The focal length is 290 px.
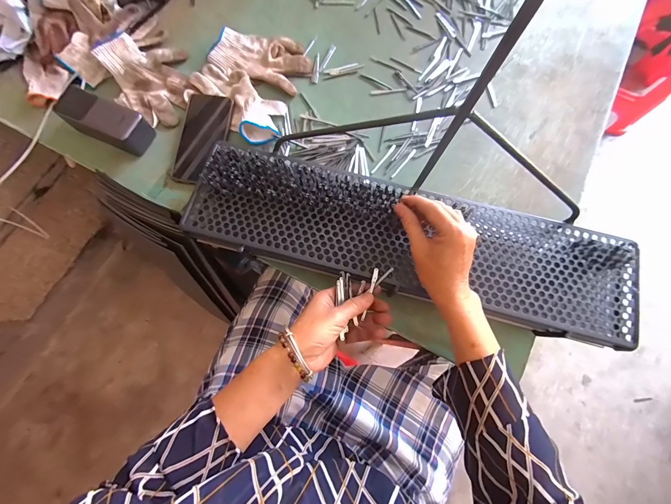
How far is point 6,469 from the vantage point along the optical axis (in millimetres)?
935

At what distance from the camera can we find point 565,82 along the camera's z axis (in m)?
0.550

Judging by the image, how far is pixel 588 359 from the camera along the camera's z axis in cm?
103.3

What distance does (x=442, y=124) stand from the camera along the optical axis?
515mm

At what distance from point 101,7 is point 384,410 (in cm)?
84.3

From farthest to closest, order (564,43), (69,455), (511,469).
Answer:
(69,455) > (564,43) > (511,469)

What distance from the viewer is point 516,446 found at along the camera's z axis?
0.273m

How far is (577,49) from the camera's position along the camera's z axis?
0.573 metres

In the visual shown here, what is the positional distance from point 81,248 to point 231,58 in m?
0.843

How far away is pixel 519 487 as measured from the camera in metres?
0.262

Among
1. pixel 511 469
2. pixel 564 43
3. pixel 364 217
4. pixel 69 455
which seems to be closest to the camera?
pixel 511 469

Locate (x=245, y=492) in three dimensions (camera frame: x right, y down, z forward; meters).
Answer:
(-0.079, 0.209, 0.254)

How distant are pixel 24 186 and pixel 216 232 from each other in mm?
709

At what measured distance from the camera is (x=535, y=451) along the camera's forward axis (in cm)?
27.1

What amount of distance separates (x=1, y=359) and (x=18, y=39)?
3.031 ft

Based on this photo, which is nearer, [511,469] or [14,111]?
[511,469]

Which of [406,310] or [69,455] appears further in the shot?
[69,455]

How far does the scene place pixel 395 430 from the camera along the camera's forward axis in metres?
0.433

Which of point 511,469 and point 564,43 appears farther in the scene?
point 564,43

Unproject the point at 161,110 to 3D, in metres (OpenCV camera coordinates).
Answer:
(-0.300, -0.243, 0.503)

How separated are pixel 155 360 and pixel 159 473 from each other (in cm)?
85.8

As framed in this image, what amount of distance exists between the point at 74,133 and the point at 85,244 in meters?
0.606

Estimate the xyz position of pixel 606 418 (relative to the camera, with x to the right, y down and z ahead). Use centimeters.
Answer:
(93.4, 57.6, 100.7)
